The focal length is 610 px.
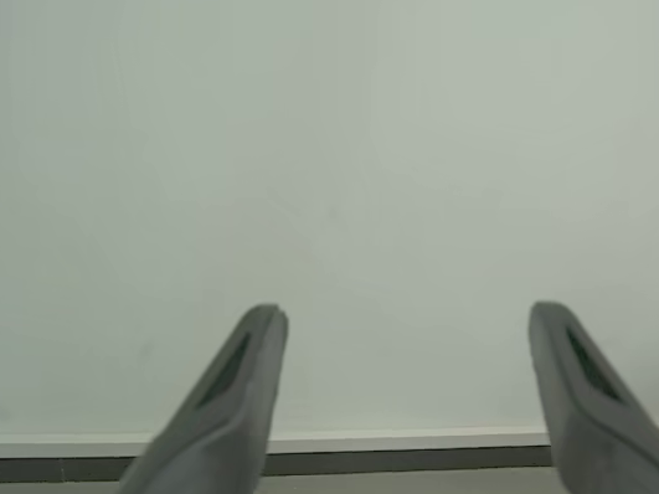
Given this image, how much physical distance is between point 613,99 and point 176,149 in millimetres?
455

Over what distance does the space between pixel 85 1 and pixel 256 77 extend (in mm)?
158

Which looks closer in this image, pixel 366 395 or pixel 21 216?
pixel 21 216

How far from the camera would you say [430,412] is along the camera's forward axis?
0.77 meters

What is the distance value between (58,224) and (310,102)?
0.917ft

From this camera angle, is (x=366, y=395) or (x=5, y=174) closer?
(x=5, y=174)

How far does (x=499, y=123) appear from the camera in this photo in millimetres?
625

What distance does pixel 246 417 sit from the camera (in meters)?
0.09

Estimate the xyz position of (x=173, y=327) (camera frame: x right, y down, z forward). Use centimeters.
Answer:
(-17.0, 9.0, 68.7)

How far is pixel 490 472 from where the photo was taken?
80.9cm

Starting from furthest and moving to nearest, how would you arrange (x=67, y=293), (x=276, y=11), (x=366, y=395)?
1. (x=366, y=395)
2. (x=67, y=293)
3. (x=276, y=11)

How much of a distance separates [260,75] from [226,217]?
0.486 feet

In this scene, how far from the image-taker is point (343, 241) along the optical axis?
0.66 m

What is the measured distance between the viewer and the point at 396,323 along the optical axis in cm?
70.9

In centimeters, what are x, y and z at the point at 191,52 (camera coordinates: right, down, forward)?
(-12.4, -17.8, 57.9)

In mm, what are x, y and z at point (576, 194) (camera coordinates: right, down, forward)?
(281, -60, 662)

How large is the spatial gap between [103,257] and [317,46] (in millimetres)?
305

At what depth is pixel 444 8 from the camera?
578mm

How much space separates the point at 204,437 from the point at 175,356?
0.65 metres

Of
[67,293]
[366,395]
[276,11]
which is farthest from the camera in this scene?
[366,395]

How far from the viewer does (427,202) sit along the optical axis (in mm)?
653

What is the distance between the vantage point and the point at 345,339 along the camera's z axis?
71.3 cm
